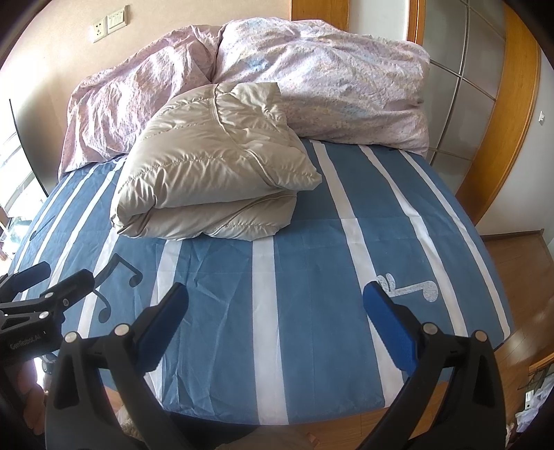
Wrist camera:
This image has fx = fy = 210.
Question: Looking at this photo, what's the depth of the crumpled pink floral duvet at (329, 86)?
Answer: approx. 0.390 meters

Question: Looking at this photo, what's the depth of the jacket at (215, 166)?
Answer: approx. 0.212 meters

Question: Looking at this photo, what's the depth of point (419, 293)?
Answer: approx. 0.229 meters

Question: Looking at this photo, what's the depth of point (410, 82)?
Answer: approx. 0.374 meters

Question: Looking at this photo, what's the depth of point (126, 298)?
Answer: approx. 0.218 meters

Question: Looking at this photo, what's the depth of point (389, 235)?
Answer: approx. 0.295 meters

